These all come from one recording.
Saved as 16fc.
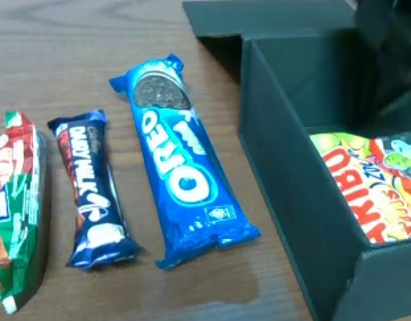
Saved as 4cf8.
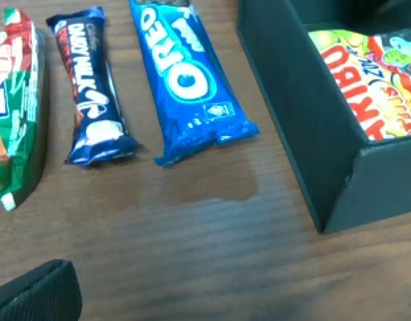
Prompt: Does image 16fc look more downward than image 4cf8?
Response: No

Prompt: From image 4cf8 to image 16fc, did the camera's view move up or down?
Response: Up

